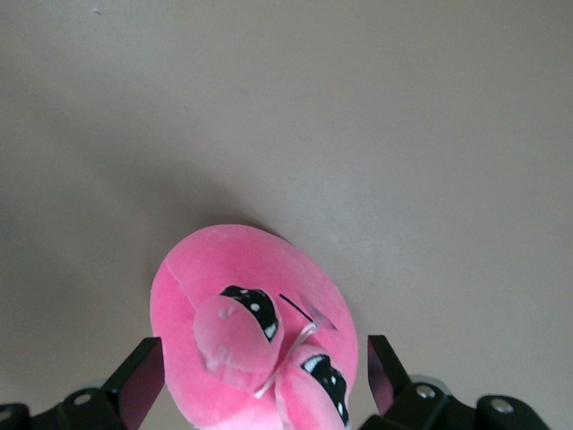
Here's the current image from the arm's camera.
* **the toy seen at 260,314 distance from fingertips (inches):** 0.9
